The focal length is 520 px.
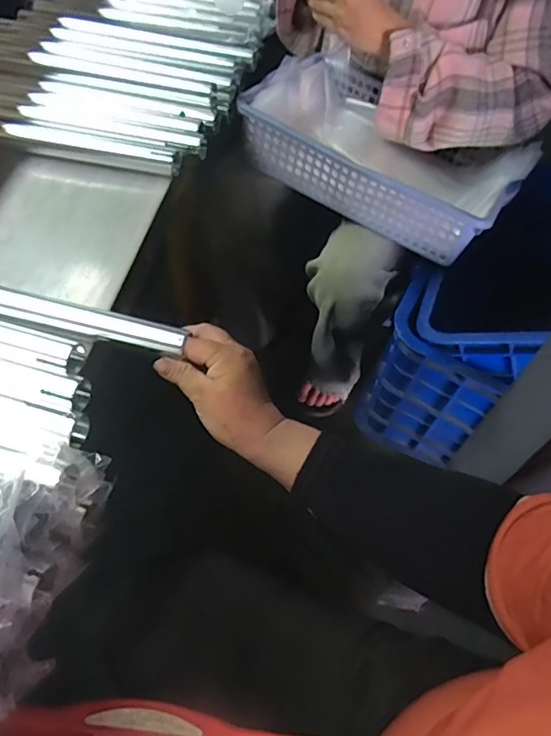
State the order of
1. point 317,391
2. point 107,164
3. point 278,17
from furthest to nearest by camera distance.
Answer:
point 317,391, point 278,17, point 107,164

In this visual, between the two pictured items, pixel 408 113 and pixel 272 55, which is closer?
pixel 408 113

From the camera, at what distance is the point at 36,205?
571 millimetres

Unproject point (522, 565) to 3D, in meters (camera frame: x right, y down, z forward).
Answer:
(0.148, 0.118, 0.307)

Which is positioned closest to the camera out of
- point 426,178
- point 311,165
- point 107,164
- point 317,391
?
point 107,164

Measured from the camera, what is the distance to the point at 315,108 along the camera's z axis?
75.9cm

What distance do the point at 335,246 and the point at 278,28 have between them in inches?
16.77

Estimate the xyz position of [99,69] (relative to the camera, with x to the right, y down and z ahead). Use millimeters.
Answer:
(-226, -383, 666)

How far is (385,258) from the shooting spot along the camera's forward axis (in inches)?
27.65

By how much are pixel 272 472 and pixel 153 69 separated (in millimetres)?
555

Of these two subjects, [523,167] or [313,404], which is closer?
[523,167]

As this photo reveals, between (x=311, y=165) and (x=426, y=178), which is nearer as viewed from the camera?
(x=311, y=165)

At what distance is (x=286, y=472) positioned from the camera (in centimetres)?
40.3

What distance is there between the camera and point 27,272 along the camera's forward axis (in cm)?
50.7

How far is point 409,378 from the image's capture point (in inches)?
27.68

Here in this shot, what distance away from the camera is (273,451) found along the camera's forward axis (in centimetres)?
40.2

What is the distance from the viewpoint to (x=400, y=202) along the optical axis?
64.3 cm

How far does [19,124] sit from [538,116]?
660mm

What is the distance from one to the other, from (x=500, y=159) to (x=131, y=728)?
780 mm

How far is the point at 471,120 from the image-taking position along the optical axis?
674 millimetres

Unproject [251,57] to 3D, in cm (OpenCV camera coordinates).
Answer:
(-3.1, -41.1, 68.6)

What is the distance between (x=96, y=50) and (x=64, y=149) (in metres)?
0.18

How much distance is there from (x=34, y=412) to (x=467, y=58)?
660 mm
